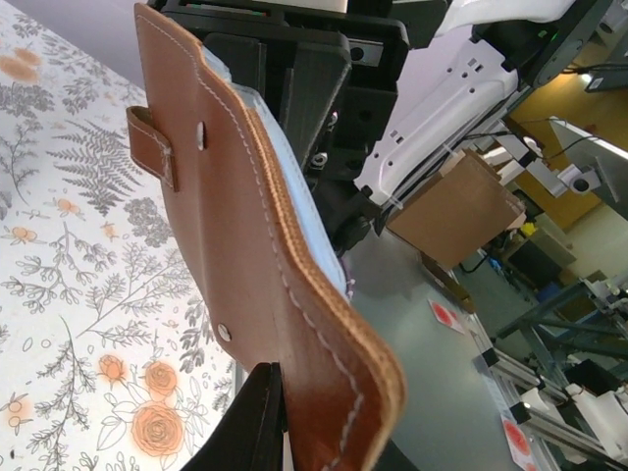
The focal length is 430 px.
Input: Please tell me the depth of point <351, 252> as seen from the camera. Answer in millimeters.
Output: ~734 millimeters
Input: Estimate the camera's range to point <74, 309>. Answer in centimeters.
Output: ~31.6 centimeters
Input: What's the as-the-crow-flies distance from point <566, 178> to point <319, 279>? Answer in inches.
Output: ~36.8 inches
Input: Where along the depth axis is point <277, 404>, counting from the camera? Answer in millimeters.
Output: ~79 millimeters
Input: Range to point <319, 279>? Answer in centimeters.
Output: ~6.3 centimeters
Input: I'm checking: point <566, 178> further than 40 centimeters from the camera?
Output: yep
